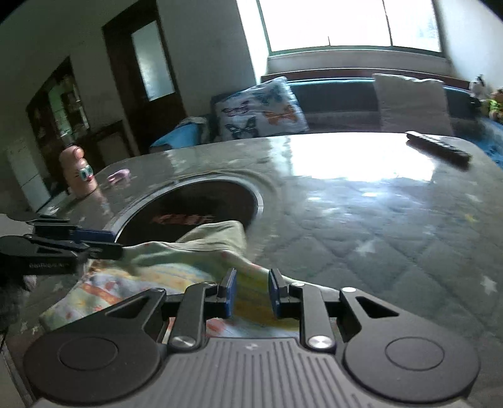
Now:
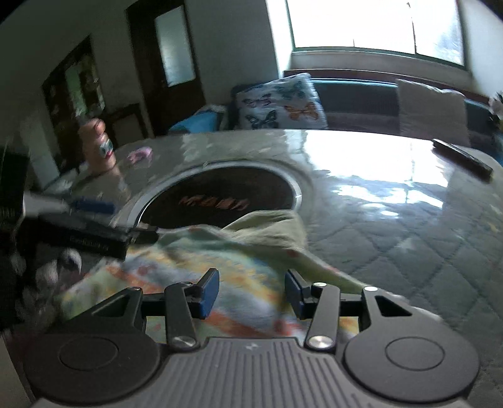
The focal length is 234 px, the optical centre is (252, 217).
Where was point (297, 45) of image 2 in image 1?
[273, 49]
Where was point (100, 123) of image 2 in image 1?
[78, 148]
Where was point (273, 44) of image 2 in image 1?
[248, 50]
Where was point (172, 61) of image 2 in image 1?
[151, 75]
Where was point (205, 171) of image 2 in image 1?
[176, 188]
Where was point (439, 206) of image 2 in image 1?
[408, 202]
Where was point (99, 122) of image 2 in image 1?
[78, 148]
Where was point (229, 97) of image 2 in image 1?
[208, 108]
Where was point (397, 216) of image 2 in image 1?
[358, 217]
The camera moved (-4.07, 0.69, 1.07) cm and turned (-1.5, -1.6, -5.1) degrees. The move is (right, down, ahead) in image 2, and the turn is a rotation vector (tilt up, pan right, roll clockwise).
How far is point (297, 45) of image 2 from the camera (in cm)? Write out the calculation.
Same point in image 1: (273, 49)
Lens distortion: too large to triangulate
Estimated depth ≈ 208.1 cm
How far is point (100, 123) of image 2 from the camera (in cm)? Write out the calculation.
Same point in image 1: (78, 148)
Lens distortion: too large to triangulate
Estimated depth ≈ 50.7 cm
